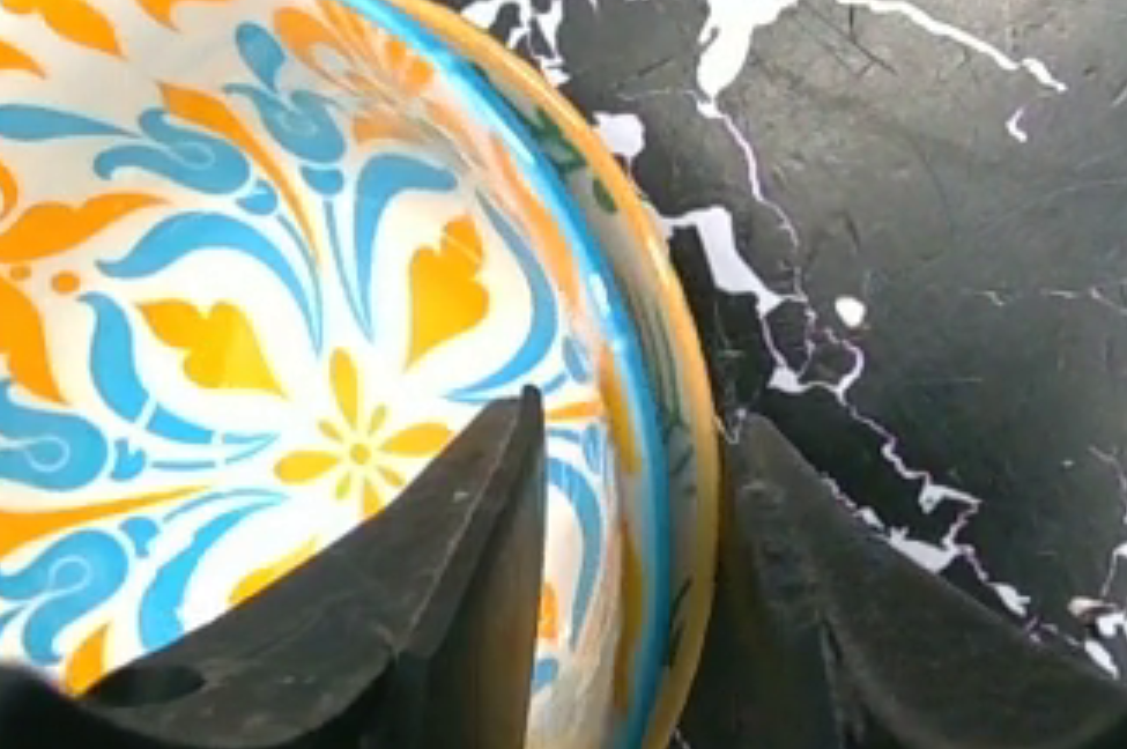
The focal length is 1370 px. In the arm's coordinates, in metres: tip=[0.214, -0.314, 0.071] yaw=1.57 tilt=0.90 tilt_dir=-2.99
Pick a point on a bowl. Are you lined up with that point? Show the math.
Bowl: pixel (171, 247)
Going straight down, the gripper lands at: (627, 445)
Offset right in the picture ≈ -0.073 m
Offset up in the picture ≈ 0.023 m
Picture right, in the arm's axes = (cos(yaw), sin(yaw)) = (cos(1.57), sin(1.57)) = (0.001, 1.000)
Picture up, in the arm's axes = (-sin(yaw), cos(yaw)) = (-1.000, 0.001)
Move = offset right · picture right + offset up · picture up = -0.073 · (0.001, 1.000) + 0.023 · (-1.000, 0.001) = (-0.023, -0.073) m
Target = tip + move = (0.214, -0.314) + (-0.023, -0.073) = (0.191, -0.387) m
Distance to move = √((-0.023)² + (-0.073)²) = 0.077 m
Lined up (within 0.02 m)? 0.077 ≥ 0.02, so no
